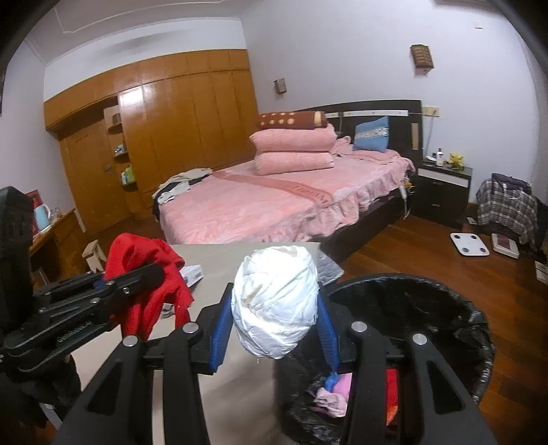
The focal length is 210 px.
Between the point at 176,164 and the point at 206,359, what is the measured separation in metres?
3.38

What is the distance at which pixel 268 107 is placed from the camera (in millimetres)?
3125

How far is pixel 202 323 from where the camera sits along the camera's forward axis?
0.08 metres

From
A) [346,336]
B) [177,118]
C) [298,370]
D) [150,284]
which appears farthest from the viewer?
[177,118]

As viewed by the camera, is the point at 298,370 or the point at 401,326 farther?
the point at 401,326

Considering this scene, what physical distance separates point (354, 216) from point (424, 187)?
0.86 metres

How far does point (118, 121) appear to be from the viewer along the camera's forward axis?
219.1cm

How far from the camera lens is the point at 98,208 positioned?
2.67 meters

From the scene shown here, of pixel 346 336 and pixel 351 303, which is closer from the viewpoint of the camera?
pixel 346 336

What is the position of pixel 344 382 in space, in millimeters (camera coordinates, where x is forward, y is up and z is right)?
(290, -264, 124)

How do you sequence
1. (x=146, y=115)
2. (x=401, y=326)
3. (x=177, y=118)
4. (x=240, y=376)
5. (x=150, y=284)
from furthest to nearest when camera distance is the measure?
(x=177, y=118)
(x=146, y=115)
(x=401, y=326)
(x=240, y=376)
(x=150, y=284)

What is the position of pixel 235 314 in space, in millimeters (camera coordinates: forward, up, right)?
(95, -39, -19)

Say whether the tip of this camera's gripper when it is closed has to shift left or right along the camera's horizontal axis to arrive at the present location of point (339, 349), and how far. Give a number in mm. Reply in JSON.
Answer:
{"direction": "right", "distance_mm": 23}

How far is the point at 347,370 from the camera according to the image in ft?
0.20

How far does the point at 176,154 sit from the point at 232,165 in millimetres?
997

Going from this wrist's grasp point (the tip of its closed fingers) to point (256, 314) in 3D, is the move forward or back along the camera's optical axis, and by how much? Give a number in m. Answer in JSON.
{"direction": "back", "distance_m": 0.039}

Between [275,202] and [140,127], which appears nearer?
[275,202]

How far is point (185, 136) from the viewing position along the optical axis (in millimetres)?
2818

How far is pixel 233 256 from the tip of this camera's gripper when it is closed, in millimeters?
432

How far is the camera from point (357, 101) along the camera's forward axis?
182.9 centimetres

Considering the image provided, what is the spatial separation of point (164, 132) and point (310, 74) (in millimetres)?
2255

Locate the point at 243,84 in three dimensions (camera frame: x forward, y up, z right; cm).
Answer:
(301.8, 264.4, -54.5)

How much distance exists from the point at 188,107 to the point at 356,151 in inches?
102.15

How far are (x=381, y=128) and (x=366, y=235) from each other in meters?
1.10

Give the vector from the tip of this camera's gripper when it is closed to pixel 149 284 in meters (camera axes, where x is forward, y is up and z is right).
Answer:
(0.002, -0.001, -0.092)

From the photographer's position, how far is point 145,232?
2359 millimetres

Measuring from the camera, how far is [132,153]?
241.3 cm
